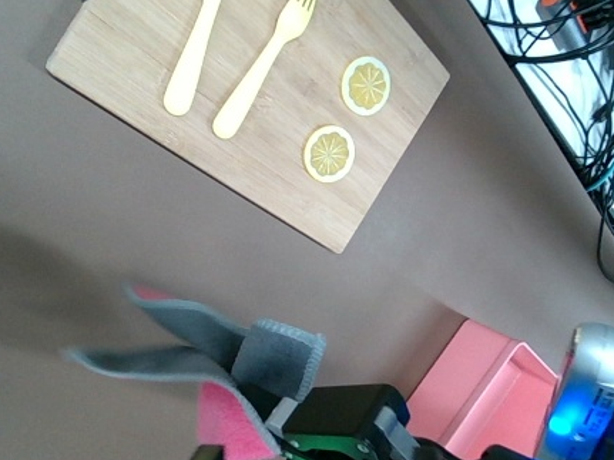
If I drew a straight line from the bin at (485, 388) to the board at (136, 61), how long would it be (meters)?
0.553 meters
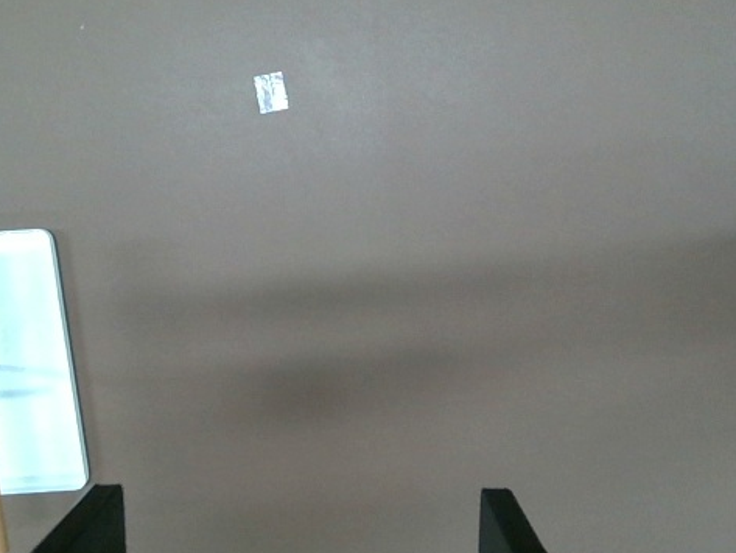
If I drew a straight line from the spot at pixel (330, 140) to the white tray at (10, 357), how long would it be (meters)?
0.338 meters
